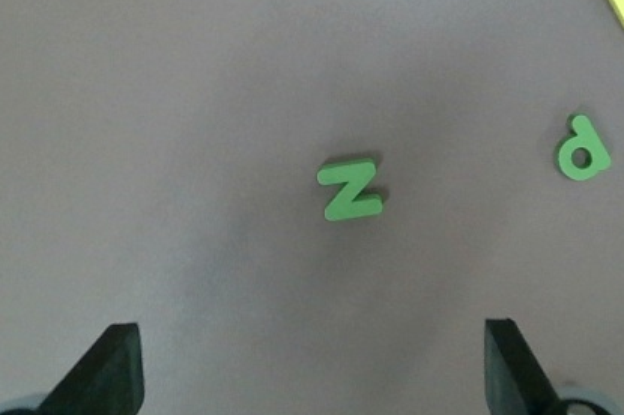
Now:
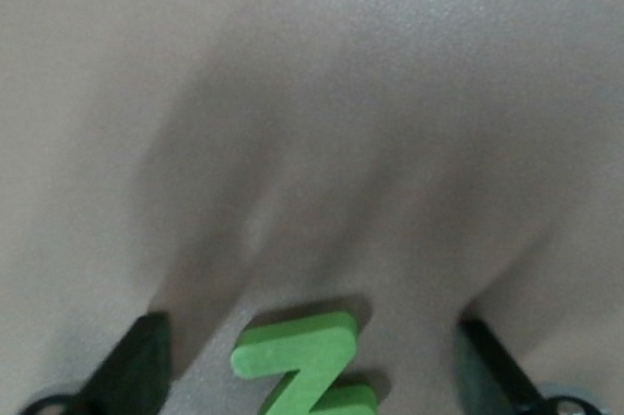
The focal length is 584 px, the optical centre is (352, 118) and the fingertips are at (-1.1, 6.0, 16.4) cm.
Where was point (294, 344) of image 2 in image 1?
[347, 169]
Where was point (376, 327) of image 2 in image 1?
[384, 166]
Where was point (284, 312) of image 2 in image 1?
[342, 156]
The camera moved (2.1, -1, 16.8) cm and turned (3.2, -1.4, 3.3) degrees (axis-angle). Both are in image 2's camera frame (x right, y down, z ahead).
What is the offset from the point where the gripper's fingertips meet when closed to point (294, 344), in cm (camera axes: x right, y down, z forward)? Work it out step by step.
Same point in image 1: (347, 169)
Lens distortion: small
With the camera's turn undone = (347, 169) rotated by (-3.2, 1.4, -3.3) degrees = (365, 202)
Disparity in y = 202 - 344 = -142 px
Pixels from centre = 202 - 118 = 84 px
Depth = (focal length * move down - pixels from centre * move ahead) / disparity = (584 * (-1) - 84 * 16.8) / (-142) = (-584 - 1411.2) / (-142) = -1995.2 / (-142) = 14.1 cm
Right of the camera = (x - centre x) * depth / focal length = (294 - 352) * 14.1 / 584 = -1.4 cm
Down from the camera = (y - centre y) * depth / focal length = (344 - 118) * 14.1 / 584 = 5.5 cm
Offset = (right, down, depth) - fingertips = (-1.4, 5.5, 14.1) - (-1.1, 6.0, 16.4) = (-0.3, -0.5, -2.3) cm
Between the fingers? yes
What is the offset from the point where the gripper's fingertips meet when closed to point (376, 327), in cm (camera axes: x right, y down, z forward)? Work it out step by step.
Same point in image 1: (384, 166)
Lens distortion: small
With the camera's turn undone = (384, 166) rotated by (-3.2, 1.4, -3.3) degrees = (402, 197)
Disparity in y = 197 - 327 = -130 px
Pixels from centre = 197 - 118 = 79 px
Depth = (focal length * move down - pixels from centre * move ahead) / disparity = (584 * (-1) - 79 * 16.8) / (-130) = (-584 - 1327.2) / (-130) = -1911.2 / (-130) = 14.7 cm
Right of the camera = (x - centre x) * depth / focal length = (376 - 352) * 14.7 / 584 = 0.6 cm
Down from the camera = (y - centre y) * depth / focal length = (327 - 118) * 14.7 / 584 = 5.3 cm
Offset = (right, down, depth) - fingertips = (0.6, 5.3, 14.7) - (-1.1, 6.0, 16.4) = (1.7, -0.7, -1.7) cm
Between the fingers? yes
